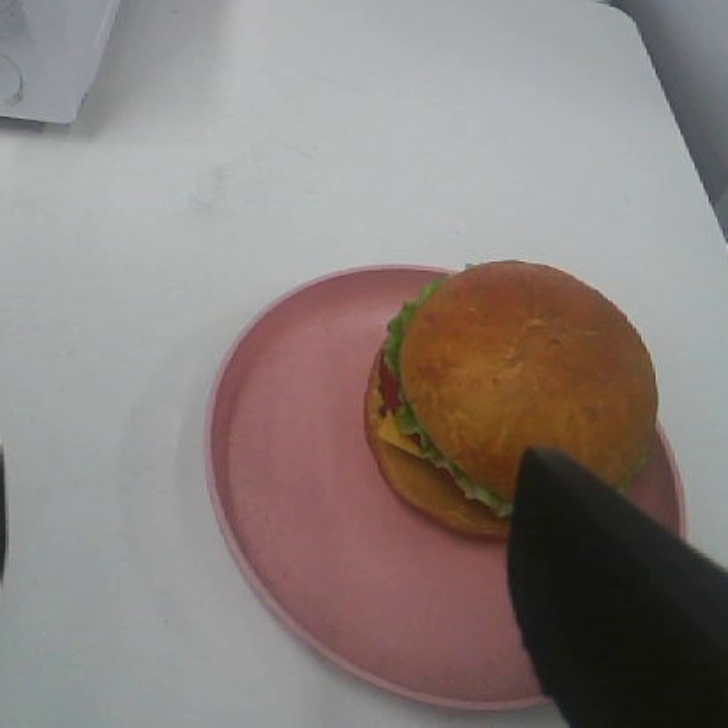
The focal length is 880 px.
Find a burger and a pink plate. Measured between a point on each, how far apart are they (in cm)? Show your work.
Burger: at (509, 356), depth ≈ 32.5 cm
Pink plate: at (400, 598), depth ≈ 34.9 cm
Offset in the image plane ≈ 10.4 cm
Depth offset = 34.9 - 32.5 = 2.4 cm
Distance = sqrt(offset in the image plane^2 + depth offset^2) = sqrt(10.4^2 + 2.4^2) = 10.7 cm
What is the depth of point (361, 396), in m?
0.410
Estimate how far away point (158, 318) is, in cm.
44.3
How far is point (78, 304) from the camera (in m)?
0.445
